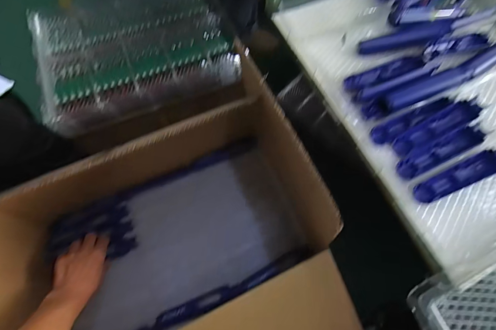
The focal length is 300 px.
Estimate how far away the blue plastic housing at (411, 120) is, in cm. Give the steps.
Endpoints: (371, 139), (453, 101)
True size ≈ 14.5 cm
Size in pixels = √((453 - 371)² + (139 - 101)²) = 90 px
Distance from the camera = focal length · true size / size in pixels = 300 · 14.5 / 90 = 48.3 cm
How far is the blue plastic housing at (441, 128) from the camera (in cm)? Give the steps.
Endpoints: (392, 148), (477, 104)
True size ≈ 15.3 cm
Size in pixels = √((477 - 392)² + (148 - 104)²) = 96 px
Distance from the camera = focal length · true size / size in pixels = 300 · 15.3 / 96 = 47.8 cm
